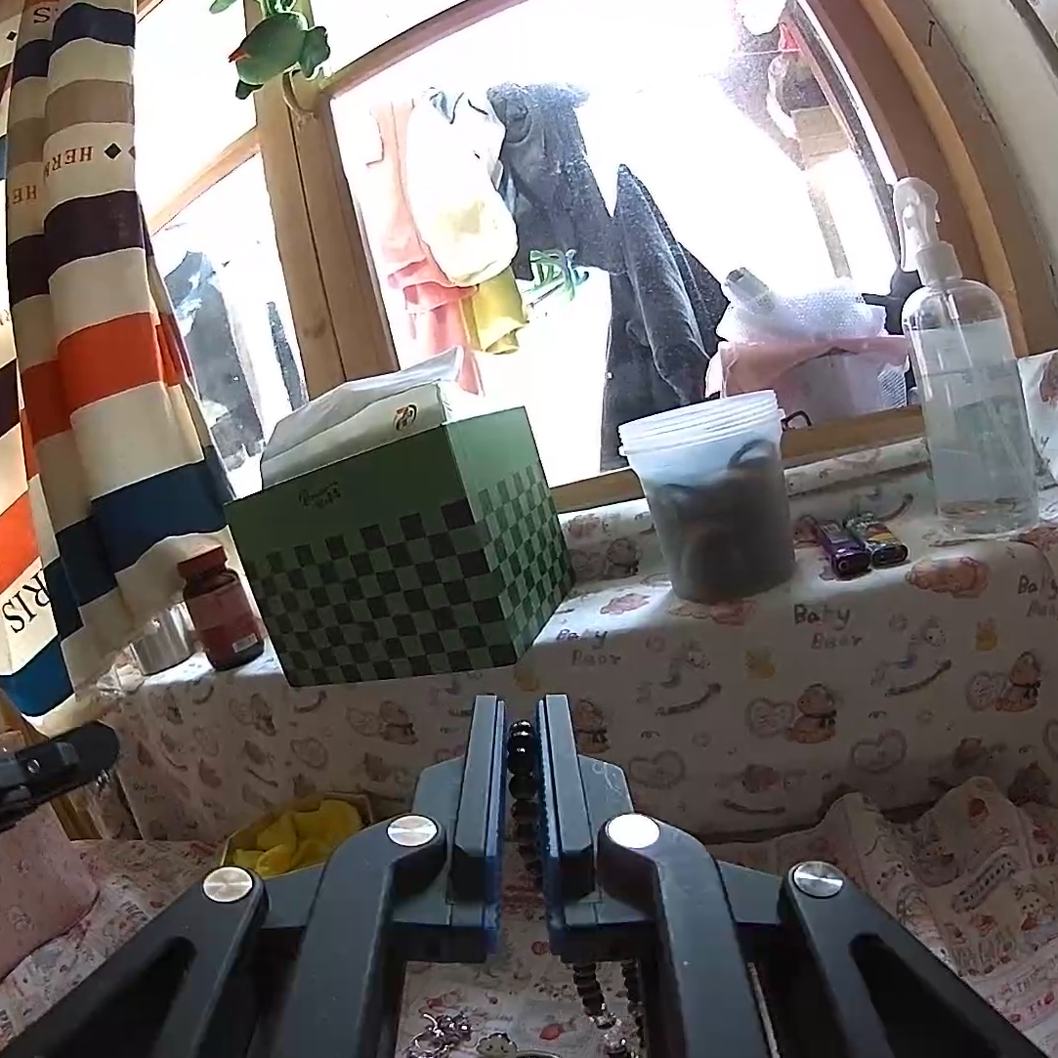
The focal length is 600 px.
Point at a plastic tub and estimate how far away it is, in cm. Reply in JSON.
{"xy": [720, 505], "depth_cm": 30.4}
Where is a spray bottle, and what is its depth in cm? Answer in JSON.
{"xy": [964, 368], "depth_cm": 26.3}
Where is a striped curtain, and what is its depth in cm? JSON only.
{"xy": [61, 339], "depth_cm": 37.3}
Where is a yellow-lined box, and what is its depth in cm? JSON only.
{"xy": [300, 832], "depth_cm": 41.2}
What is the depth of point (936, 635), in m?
0.26
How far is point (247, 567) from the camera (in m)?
0.36
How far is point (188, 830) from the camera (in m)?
0.55
